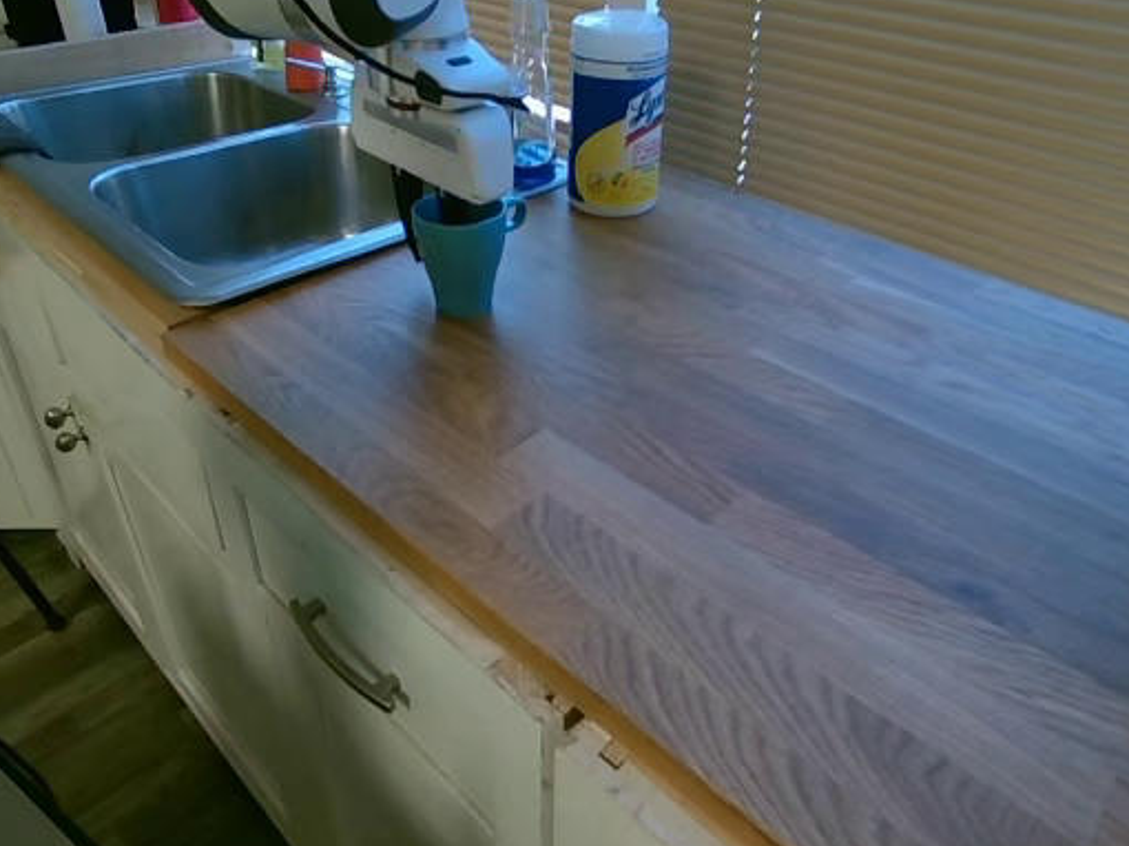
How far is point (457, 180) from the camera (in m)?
0.718
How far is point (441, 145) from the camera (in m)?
0.717
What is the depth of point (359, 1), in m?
0.579
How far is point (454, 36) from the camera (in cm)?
68.8
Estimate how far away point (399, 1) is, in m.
0.601
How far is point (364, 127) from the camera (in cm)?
80.2
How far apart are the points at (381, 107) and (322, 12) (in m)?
0.187
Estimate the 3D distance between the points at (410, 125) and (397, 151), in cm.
3.6
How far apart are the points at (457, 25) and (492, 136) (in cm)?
9.2
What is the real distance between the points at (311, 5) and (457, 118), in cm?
13.7
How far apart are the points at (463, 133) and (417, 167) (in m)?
0.095
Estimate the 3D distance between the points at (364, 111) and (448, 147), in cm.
12.9
